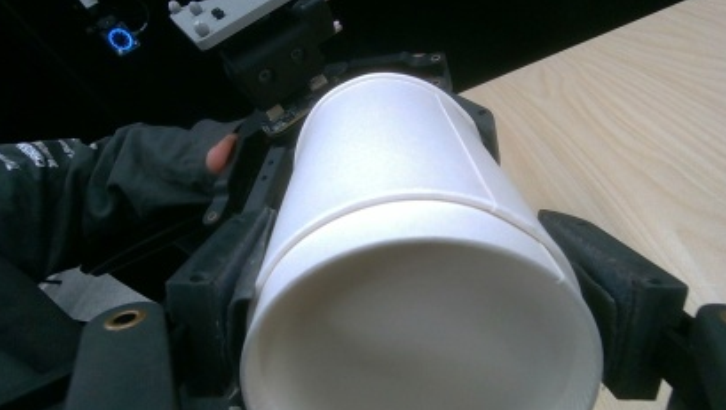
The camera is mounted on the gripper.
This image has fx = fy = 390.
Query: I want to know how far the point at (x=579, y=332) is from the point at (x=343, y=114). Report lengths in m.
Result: 0.076
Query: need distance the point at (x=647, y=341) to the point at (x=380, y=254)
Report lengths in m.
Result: 0.050
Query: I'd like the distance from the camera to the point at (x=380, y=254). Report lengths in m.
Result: 0.056
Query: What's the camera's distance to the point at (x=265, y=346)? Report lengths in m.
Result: 0.063
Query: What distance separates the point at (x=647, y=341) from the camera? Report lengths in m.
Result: 0.066
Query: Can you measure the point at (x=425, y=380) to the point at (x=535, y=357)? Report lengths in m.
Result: 0.020
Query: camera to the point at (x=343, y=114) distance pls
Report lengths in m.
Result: 0.107
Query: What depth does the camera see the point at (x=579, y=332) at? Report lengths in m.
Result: 0.062
